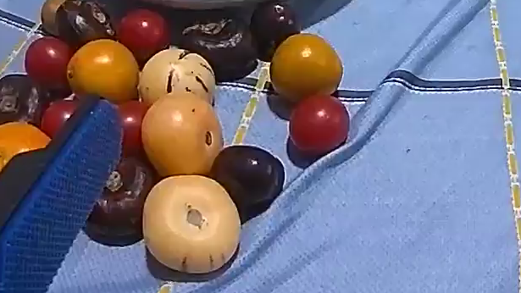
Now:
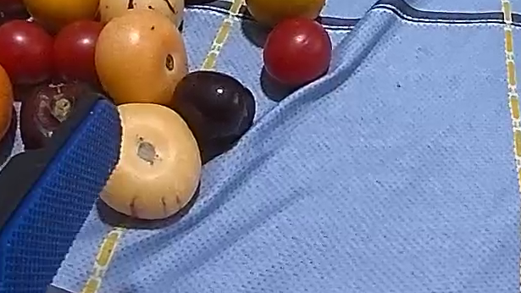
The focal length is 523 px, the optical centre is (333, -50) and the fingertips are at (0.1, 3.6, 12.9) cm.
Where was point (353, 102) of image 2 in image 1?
[368, 166]
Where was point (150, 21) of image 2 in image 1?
[190, 104]
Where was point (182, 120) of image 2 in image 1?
[223, 189]
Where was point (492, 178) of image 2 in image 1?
[492, 228]
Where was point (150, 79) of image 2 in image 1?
[193, 154]
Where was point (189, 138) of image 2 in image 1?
[230, 204]
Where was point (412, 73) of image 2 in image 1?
[419, 138]
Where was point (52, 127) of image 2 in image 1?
[107, 197]
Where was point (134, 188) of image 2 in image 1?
[185, 249]
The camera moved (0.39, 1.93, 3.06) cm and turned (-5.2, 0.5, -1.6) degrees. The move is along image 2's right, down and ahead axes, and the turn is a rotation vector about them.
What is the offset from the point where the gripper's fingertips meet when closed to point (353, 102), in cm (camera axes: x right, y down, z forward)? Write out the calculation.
Match in image 1: (368, 166)
Lens distortion: too large to triangulate
Estimated depth ≈ 22.3 cm
Right of the camera ≈ 0.9 cm
Down from the camera ≈ 6.7 cm
Offset = (right, down, depth) - fingertips = (0.9, 6.7, 22.3) - (0.1, 3.6, 12.9) = (0.8, 3.1, 9.4) cm
Between the fingers? no
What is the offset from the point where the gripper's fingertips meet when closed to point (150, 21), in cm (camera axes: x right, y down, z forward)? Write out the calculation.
Match in image 1: (190, 104)
Lens distortion: large, but it has little effect on this depth
Without the rotation = (190, 104) rotated by (5.2, -0.5, 1.6) degrees = (185, 50)
Shift in x = 185 - 150 = 35 px
Pixels from centre = 185 - 333 = -148 px
Depth = (focal length · move right - pixels from centre · move ahead) / shift = (523 · 0.39 - (-148) · 3.06) / 35 = (203.97 - (-452.88)) / 35 = 656.85 / 35 = 18.8 cm
Right of the camera ≈ -6.9 cm
Down from the camera ≈ 2.7 cm
Offset = (right, down, depth) - fingertips = (-6.9, 2.7, 18.8) - (0.1, 3.6, 12.9) = (-7.0, -0.9, 5.9) cm
Between the fingers? no
